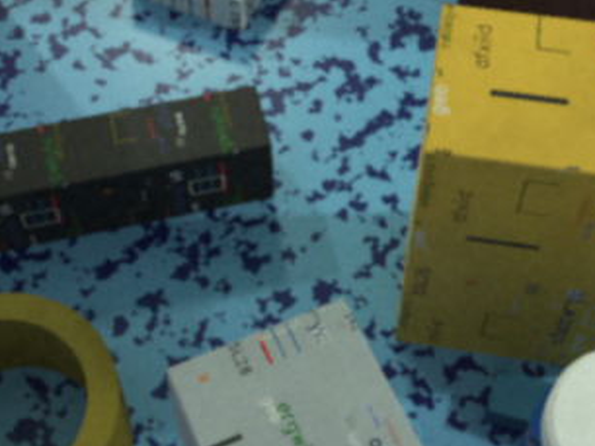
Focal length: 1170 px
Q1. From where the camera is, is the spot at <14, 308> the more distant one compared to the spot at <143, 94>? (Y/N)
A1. N

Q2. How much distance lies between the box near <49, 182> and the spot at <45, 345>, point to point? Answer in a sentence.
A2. A string stretched from the box near <49, 182> to the spot at <45, 345> would measure 7.5 centimeters.

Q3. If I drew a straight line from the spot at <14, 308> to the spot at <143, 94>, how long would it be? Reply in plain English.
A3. Straight-line distance, the spot at <14, 308> to the spot at <143, 94>: 16.3 centimeters.

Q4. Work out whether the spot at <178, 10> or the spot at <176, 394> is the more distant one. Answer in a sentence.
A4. Of the spot at <178, 10> and the spot at <176, 394>, the one with the larger depth is the spot at <178, 10>.

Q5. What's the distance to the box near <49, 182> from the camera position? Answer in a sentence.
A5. The box near <49, 182> appears at a camera distance of 53.4 centimeters.

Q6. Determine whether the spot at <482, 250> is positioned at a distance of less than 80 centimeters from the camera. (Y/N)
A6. Y

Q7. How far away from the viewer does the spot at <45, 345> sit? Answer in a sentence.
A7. In camera coordinates, the spot at <45, 345> has a depth of 51.3 centimeters.

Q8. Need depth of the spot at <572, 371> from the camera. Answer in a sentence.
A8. The depth of the spot at <572, 371> is 40.8 centimeters.

